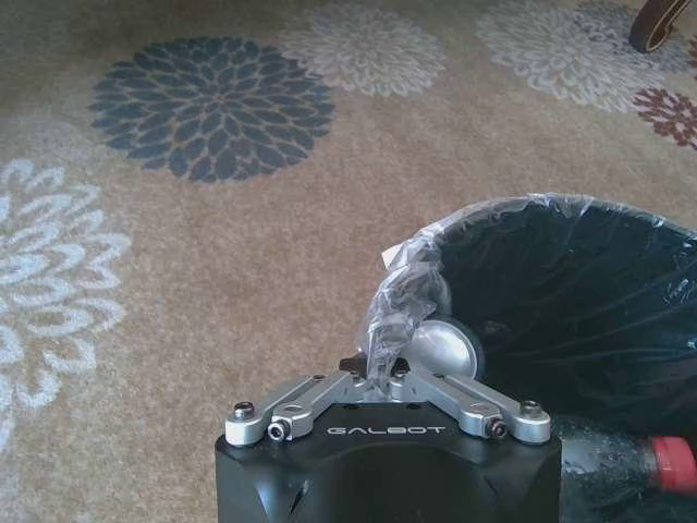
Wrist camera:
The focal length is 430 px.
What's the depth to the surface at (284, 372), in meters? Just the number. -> 0.465
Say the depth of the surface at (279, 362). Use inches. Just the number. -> 18.5
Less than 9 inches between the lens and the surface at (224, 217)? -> Nope
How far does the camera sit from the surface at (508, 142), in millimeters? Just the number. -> 755
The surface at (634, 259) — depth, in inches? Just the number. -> 8.5
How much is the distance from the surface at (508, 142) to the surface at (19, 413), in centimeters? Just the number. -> 77.6
